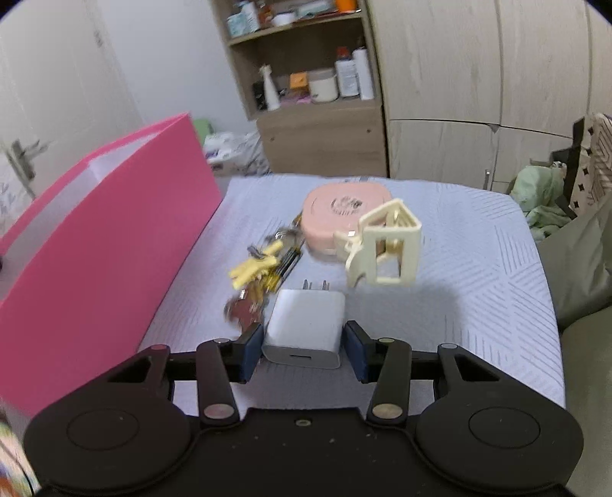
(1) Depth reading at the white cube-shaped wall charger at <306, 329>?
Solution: It's 131 millimeters away.
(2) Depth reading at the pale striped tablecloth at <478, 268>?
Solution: It's 188 millimeters away.
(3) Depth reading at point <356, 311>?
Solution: It's 189 millimeters away.
